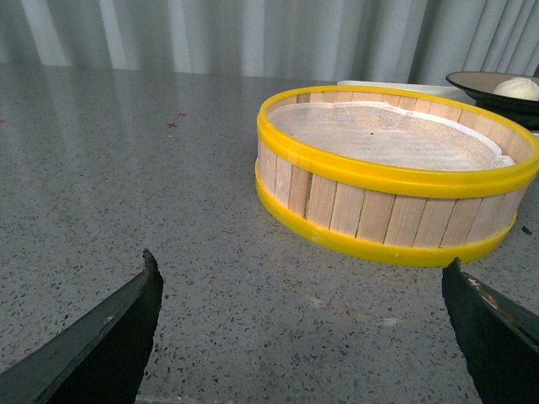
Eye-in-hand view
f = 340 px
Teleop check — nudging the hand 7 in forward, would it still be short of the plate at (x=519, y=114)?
yep

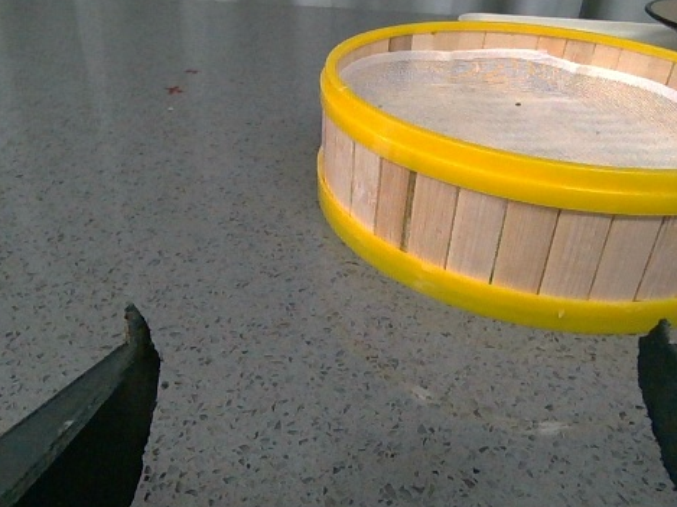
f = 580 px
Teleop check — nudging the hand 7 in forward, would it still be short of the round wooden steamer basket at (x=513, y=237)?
nope

